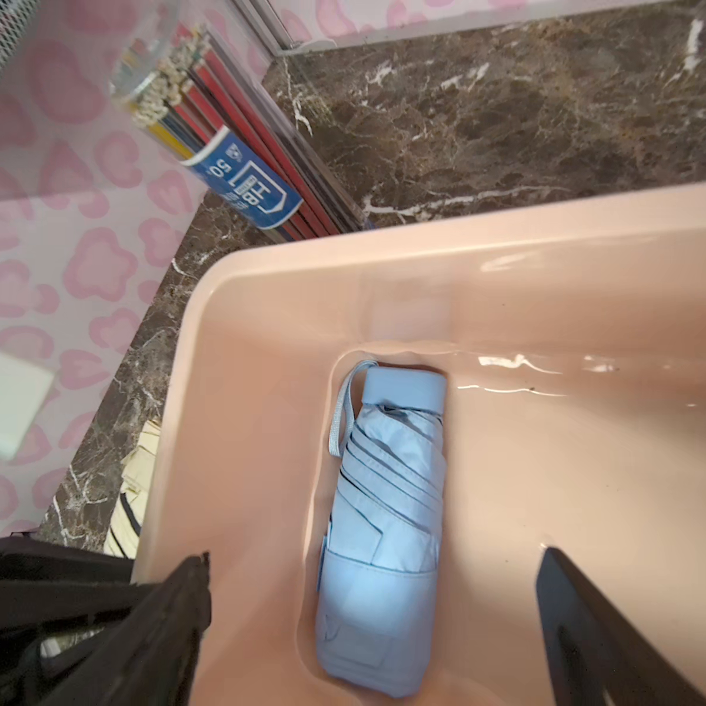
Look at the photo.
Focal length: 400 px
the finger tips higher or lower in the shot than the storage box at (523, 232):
Lower
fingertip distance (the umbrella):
12.0 centimeters
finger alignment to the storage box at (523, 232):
Right: 4.8 centimeters and up: 6.5 centimeters
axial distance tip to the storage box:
6.5 centimeters
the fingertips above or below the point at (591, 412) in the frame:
Below
